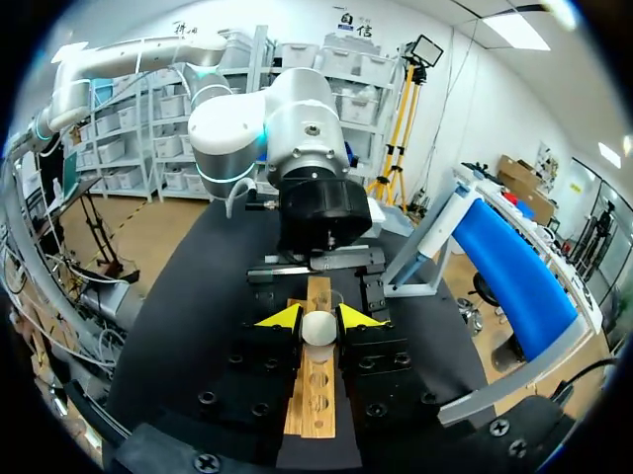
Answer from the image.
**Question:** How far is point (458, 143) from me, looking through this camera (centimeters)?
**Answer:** Approx. 209.9 cm

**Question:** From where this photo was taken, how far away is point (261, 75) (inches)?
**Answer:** Approx. 52.8 in

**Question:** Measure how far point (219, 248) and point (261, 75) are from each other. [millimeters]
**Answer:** Approx. 1627 mm

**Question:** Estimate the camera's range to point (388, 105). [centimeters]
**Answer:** Approx. 167.3 cm

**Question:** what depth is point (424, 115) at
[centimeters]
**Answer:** Approx. 191.4 cm

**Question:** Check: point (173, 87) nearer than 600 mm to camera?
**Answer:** No

